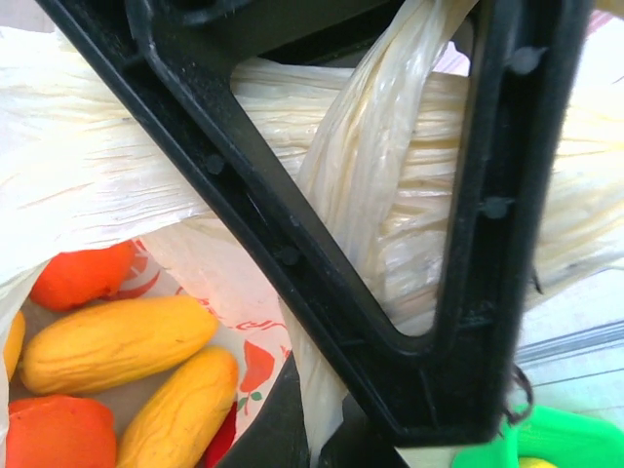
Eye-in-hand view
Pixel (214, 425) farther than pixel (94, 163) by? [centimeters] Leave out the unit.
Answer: 18.3
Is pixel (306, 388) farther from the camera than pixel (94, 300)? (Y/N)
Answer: N
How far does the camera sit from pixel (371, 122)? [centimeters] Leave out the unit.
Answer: 6.1
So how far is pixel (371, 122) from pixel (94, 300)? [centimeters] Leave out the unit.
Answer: 28.9
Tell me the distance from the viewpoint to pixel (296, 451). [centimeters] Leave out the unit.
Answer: 5.7
